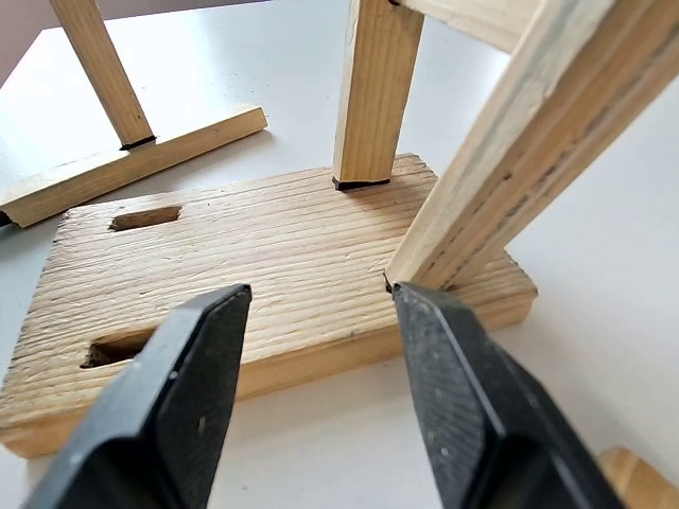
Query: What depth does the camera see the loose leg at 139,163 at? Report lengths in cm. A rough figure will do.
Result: 25 cm
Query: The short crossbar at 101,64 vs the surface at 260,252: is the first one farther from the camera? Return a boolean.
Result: true
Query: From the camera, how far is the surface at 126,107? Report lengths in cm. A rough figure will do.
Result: 23 cm
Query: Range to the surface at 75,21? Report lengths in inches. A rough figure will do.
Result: 8 in
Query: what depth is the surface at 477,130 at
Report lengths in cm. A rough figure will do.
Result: 8 cm
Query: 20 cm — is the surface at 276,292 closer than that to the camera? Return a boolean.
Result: true
